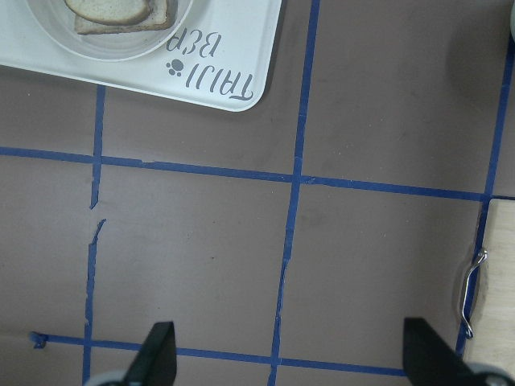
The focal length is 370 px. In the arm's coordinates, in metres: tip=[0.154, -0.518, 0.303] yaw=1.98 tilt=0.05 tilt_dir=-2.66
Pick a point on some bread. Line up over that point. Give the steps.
Bread: at (93, 14)
Going straight down, the gripper lands at: (270, 225)
Gap right in the picture ≈ -0.189 m
Gap up in the picture ≈ 0.242 m
Picture right, in the arm's axes = (cos(yaw), sin(yaw)) = (cos(1.98), sin(1.98)) = (-0.398, 0.917)
Picture up, in the arm's axes = (-sin(yaw), cos(yaw)) = (-0.917, -0.398)
Move = gap right × picture right + gap up × picture up = -0.189 × (-0.398, 0.917) + 0.242 × (-0.917, -0.398) = (-0.147, -0.270) m
New position = tip + move = (0.154, -0.518) + (-0.147, -0.270) = (0.007, -0.788) m
Length of the move = √((-0.147)² + (-0.270)²) = 0.307 m
Already lined up (within 0.02 m)? 0.307 ≥ 0.02, so no
